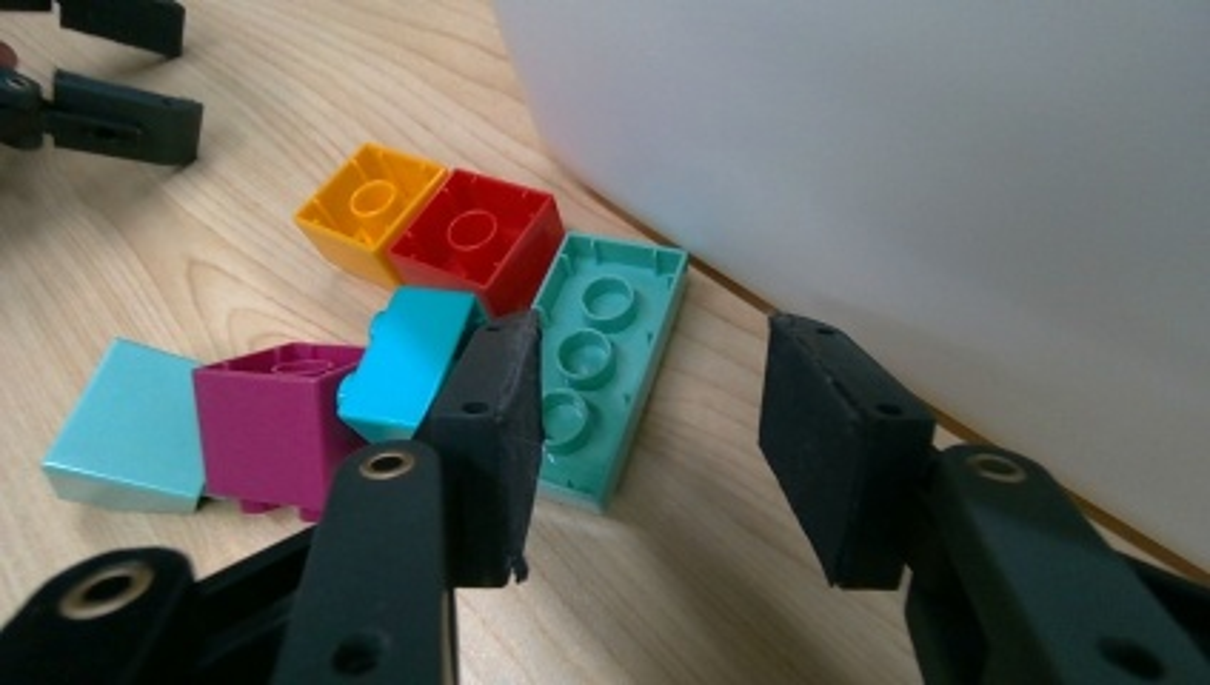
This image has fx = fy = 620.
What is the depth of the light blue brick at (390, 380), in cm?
12.6
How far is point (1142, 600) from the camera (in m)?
0.051
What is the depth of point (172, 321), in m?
0.184
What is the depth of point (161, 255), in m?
0.202
